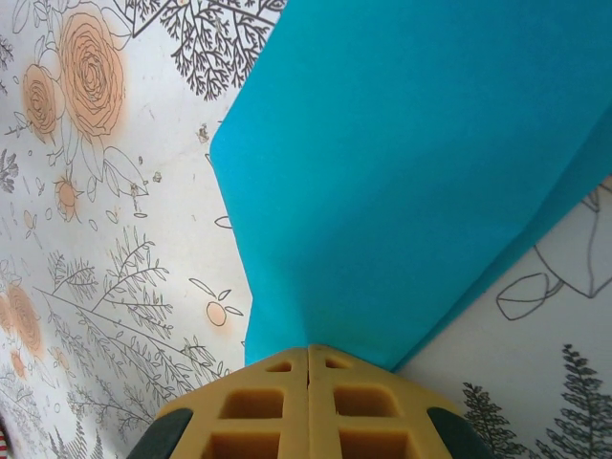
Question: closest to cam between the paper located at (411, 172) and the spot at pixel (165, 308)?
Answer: The paper located at (411, 172).

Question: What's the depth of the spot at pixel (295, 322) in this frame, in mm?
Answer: 96 mm.

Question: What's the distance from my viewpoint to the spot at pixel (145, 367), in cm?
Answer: 14.8 cm.

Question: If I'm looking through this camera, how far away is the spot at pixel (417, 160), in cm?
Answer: 6.9 cm.

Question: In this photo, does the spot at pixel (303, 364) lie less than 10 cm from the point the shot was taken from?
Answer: Yes.

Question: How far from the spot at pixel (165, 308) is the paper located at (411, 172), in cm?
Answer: 9.8 cm.

